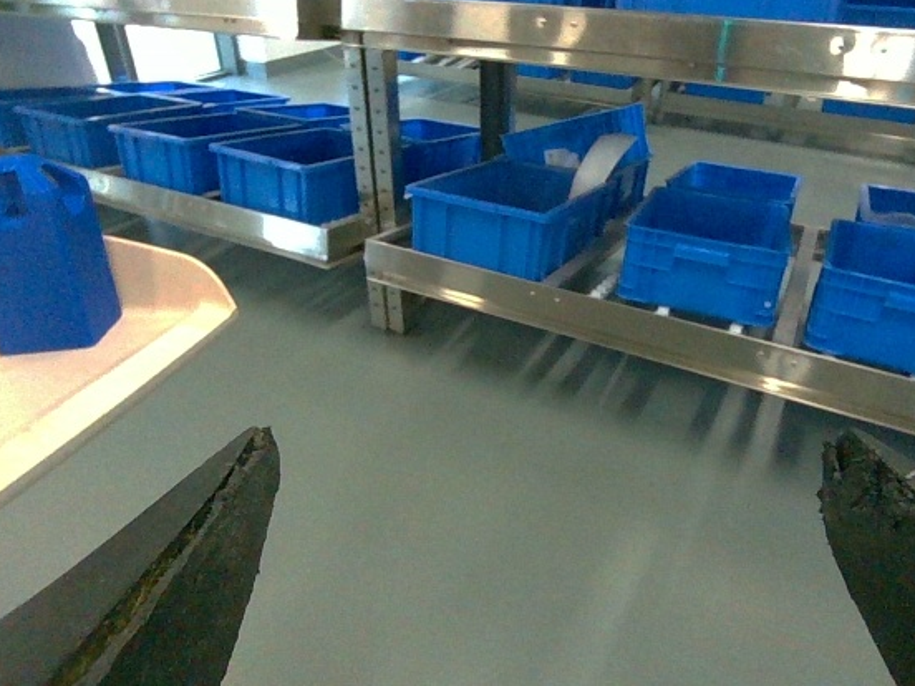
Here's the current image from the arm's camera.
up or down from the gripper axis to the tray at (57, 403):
down
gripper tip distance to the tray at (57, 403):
0.25 m
